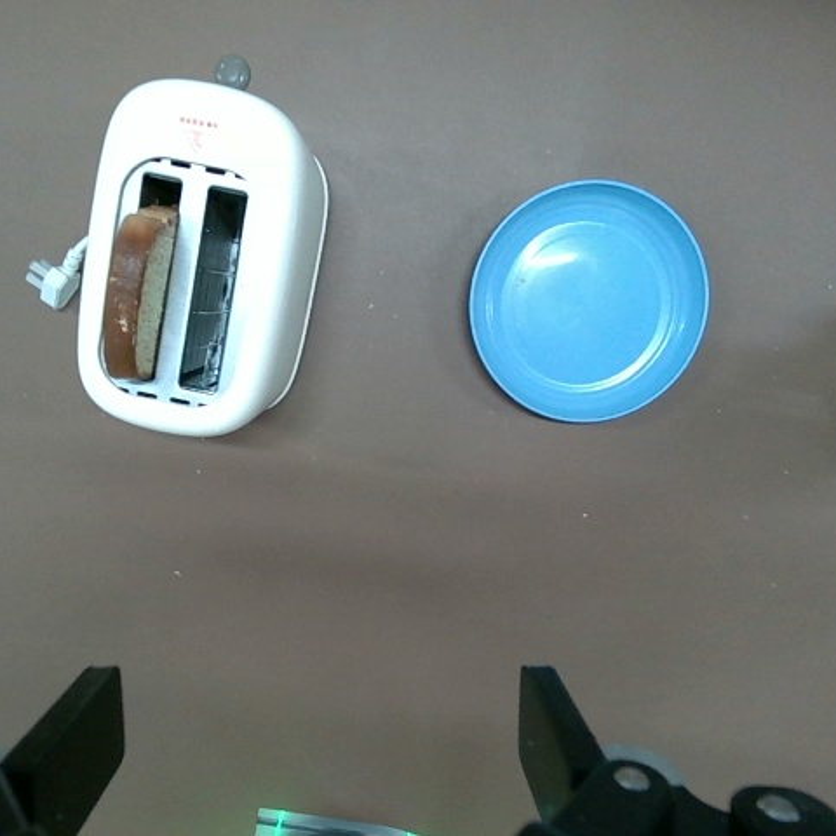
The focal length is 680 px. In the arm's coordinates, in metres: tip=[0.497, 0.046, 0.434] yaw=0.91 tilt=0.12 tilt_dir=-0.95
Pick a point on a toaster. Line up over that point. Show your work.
Toaster: at (204, 148)
Where the gripper would land: (371, 394)
Gap right in the image ≈ -0.094 m
Gap up in the image ≈ 0.178 m
Image right, in the arm's axes = (cos(yaw), sin(yaw)) = (cos(0.91), sin(0.91)) = (0.614, 0.790)
Image up, in the arm's axes = (-sin(yaw), cos(yaw)) = (-0.790, 0.614)
Move = gap right × image right + gap up × image up = -0.094 × (0.614, 0.790) + 0.178 × (-0.790, 0.614) = (-0.198, 0.035) m
New position = tip + move = (0.497, 0.046) + (-0.198, 0.035) = (0.299, 0.081) m
Distance to move = √((-0.198)² + 0.035²) = 0.201 m
Lined up before the move (within 0.02 m)? 0.201 ≥ 0.02, so no
